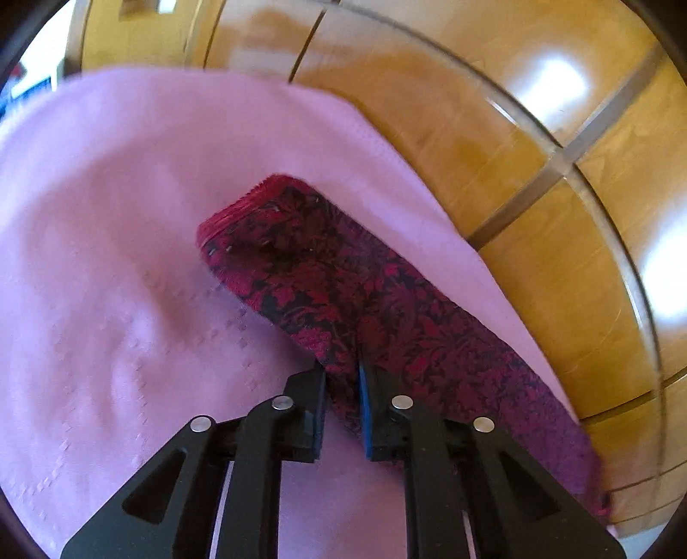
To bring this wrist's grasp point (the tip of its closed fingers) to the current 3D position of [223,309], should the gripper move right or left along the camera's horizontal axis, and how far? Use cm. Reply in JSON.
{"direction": "left", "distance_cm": 5.7}

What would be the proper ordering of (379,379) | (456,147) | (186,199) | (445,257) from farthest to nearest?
(456,147) → (445,257) → (186,199) → (379,379)

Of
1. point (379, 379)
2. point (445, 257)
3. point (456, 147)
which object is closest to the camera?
point (379, 379)

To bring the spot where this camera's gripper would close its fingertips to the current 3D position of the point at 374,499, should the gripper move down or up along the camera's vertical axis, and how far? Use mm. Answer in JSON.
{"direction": "down", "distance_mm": 66}

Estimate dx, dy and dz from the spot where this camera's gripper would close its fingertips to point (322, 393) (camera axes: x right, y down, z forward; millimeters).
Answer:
(-8, 1, -46)

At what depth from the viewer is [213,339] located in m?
0.105

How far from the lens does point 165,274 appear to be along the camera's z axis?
10.7 centimetres

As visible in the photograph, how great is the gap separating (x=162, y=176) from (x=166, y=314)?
0.313 ft

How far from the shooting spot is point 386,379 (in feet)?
0.296

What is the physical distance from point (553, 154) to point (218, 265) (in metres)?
0.316

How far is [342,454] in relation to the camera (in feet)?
0.343

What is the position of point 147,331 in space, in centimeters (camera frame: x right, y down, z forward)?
(-8.6, 1.9, 9.1)

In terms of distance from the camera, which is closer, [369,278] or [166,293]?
[166,293]

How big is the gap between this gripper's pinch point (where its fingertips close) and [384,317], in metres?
0.029

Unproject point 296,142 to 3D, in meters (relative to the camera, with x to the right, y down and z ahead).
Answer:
(-0.044, -0.128, 0.206)

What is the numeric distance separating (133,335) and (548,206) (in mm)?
386

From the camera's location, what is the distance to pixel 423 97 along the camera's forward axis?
0.817 ft

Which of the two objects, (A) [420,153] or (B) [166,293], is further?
(A) [420,153]

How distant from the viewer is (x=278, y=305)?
10.2 centimetres

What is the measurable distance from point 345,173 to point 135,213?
16.7 centimetres

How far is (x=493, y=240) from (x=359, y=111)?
0.248 m

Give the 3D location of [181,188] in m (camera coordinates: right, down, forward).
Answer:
(-0.101, -0.060, 0.132)

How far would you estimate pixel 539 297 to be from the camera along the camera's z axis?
0.303 m

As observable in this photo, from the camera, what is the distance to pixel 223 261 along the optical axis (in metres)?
0.099

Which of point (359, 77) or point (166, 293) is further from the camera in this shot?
point (359, 77)

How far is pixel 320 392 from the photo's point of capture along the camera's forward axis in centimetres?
8.4

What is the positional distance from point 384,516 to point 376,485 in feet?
0.066
